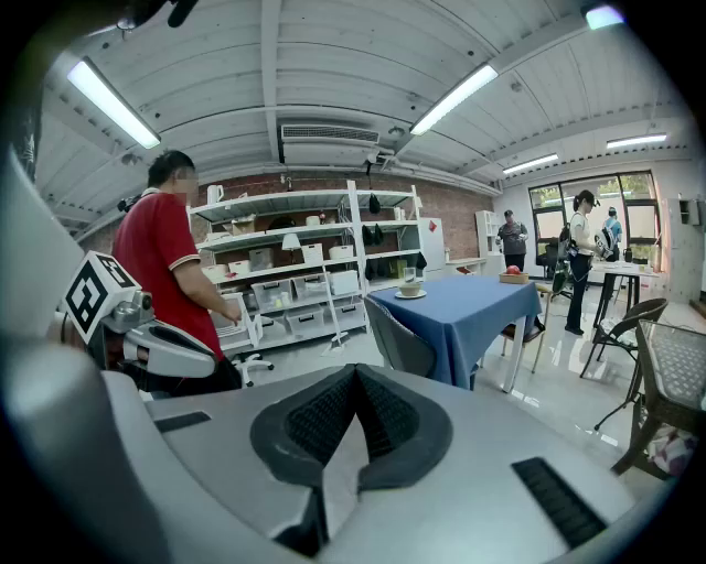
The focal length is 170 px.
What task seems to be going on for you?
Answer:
Unclear; my gripper isn't holding anything.
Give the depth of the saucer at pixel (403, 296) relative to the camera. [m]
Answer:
0.77 m
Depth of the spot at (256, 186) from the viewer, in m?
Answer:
2.10 m
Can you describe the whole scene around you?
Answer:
I'm in a large room with a white ceiling, strip lights, a brick wall and big windows on the right. White shelves holding bins and other items stand along the wall, and a table with a blue cloth and some dishes is in front of them. A person in a red shirt stands on the left, and other people are farther back on the right.
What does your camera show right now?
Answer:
My gripper is in the foreground of a bright workshop-like room with white shelves, a table covered in blue cloth and several people.
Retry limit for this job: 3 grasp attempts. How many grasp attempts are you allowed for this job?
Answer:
3 grasp attempts.
